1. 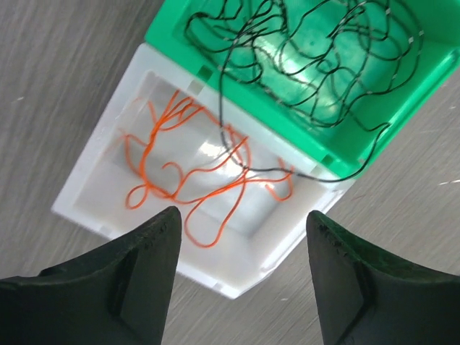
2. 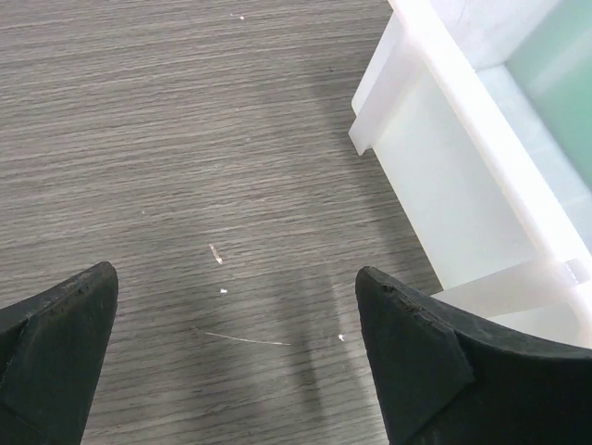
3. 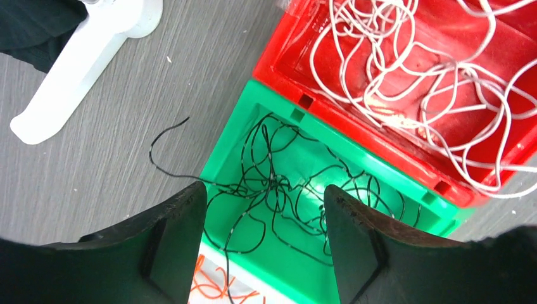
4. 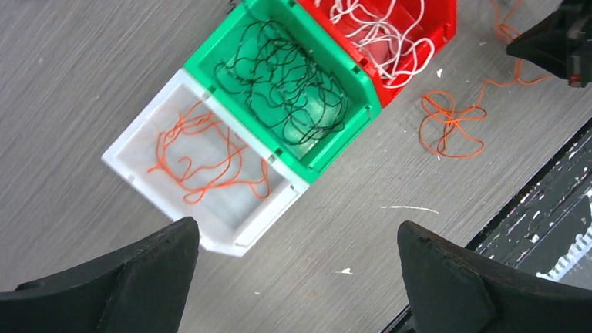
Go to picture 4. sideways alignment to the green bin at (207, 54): 88 millimeters left
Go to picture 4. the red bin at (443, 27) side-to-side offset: 156 millimeters right
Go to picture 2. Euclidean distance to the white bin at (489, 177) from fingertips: 93 millimeters
